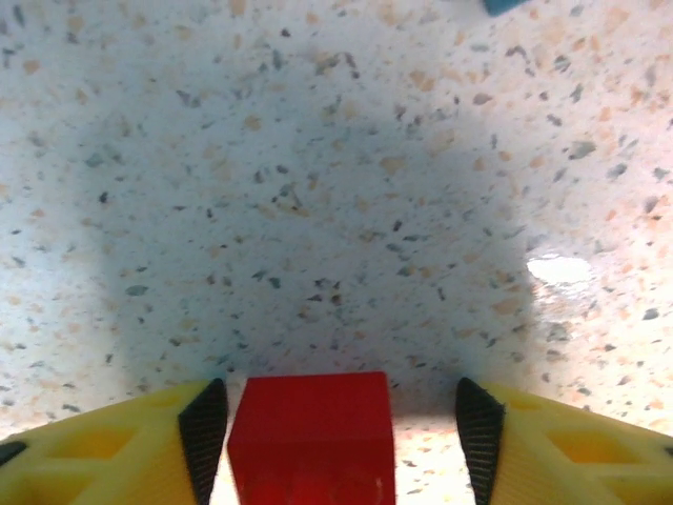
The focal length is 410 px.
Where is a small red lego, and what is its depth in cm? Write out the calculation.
Location: (312, 436)
Edge pixels: (229, 438), (393, 438)
Size in pixels = 393 − 229 = 164 px
True size ≈ 3.1 cm
Distance = focal length × true size ÷ size in pixels = 410 × 3.1 ÷ 164 = 7.8 cm
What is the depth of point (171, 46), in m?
0.069
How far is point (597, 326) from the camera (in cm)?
8.6
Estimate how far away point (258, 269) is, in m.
0.083
